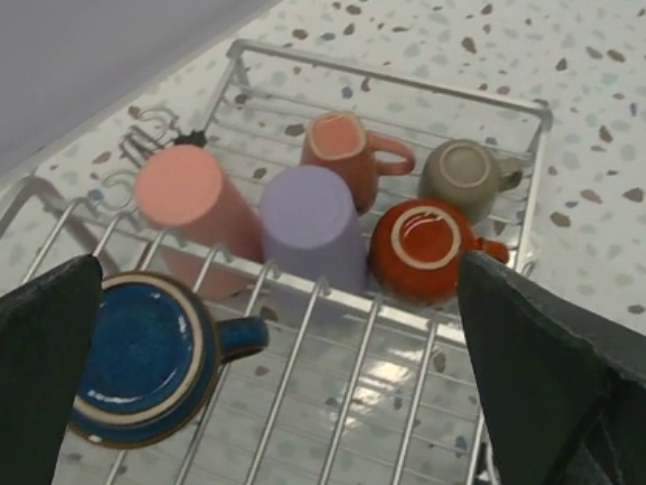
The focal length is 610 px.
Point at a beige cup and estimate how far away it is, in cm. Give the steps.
Pixel: (463, 176)
Endpoints: (429, 158), (497, 192)
Span in the image = √((497 - 429)² + (192 - 158)²) = 76 px
Real span ≈ 6.0 cm
Depth = focal length × real span / span in the image = 610 × 6.0 / 76 = 48.2 cm
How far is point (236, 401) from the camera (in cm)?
49.5
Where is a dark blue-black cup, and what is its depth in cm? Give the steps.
Pixel: (159, 350)
Endpoints: (154, 442), (190, 291)
Span in the image = √((190 - 154)² + (442 - 291)²) = 155 px
Real span ≈ 5.2 cm
Depth = focal length × real span / span in the image = 610 × 5.2 / 155 = 20.5 cm
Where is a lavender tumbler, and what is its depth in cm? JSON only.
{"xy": [311, 233], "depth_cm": 38.0}
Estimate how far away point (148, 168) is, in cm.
41.0
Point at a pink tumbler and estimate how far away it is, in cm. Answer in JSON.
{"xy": [184, 191], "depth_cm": 40.0}
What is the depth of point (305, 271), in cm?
39.9
